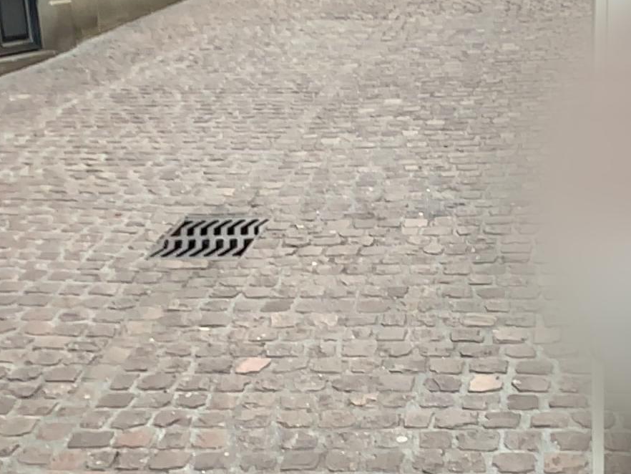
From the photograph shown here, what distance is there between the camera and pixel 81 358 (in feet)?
11.0

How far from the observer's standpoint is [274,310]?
360cm

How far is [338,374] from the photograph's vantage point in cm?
313

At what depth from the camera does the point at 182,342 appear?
135 inches

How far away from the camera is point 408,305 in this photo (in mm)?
3555

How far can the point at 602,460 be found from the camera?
258cm

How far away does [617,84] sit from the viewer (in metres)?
2.44

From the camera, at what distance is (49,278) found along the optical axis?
401 centimetres

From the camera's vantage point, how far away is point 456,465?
2.63 m
